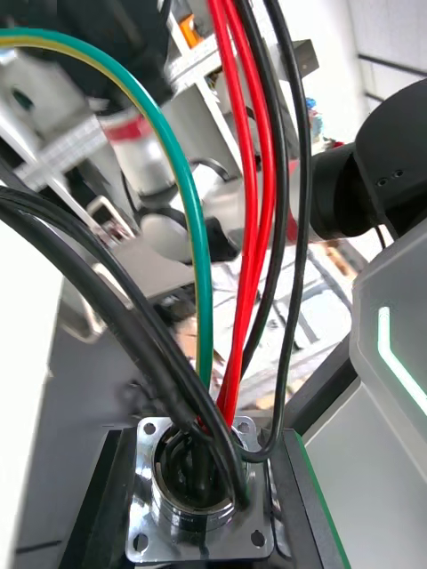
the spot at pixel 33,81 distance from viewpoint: 215.2cm
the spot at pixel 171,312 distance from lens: 281.7cm
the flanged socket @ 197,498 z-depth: 8.7cm
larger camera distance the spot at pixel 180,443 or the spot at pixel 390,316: the spot at pixel 390,316
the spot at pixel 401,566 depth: 12.6cm
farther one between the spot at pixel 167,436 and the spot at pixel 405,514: the spot at pixel 405,514
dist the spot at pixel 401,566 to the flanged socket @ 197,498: 9.7cm
